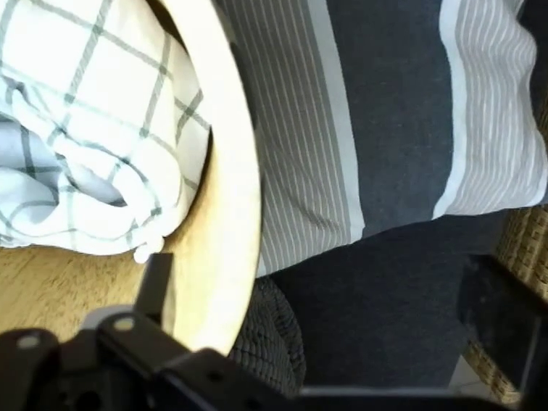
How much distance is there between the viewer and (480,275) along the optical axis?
0.513ft

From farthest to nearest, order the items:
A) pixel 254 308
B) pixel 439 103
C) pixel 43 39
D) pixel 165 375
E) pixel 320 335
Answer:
pixel 320 335
pixel 254 308
pixel 439 103
pixel 43 39
pixel 165 375

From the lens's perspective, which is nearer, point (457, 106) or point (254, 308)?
point (457, 106)

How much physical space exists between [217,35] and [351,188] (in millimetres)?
230

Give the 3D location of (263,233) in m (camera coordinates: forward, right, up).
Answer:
(0.389, -0.008, -0.021)

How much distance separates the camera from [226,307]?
7.99 inches

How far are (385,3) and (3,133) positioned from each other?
0.780 feet

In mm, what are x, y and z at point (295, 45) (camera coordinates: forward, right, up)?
(324, 12, 96)

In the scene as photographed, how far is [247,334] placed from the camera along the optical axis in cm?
48.1

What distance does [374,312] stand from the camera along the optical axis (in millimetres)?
679

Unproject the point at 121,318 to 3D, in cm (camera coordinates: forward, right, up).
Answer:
(11.3, -3.3, -2.5)

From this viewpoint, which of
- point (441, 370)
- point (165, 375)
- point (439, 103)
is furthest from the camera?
point (441, 370)

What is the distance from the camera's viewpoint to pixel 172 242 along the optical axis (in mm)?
312

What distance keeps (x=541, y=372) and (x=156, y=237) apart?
0.226m

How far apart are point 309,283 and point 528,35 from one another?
34.4 centimetres

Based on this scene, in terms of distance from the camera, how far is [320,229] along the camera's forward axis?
1.331 feet

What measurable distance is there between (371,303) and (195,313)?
0.474 m

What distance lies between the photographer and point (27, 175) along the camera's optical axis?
0.296 metres

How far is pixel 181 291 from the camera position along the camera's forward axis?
0.257 meters

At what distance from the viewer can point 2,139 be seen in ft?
0.987

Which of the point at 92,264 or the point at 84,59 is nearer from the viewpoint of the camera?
the point at 84,59

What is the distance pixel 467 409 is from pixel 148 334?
62 millimetres
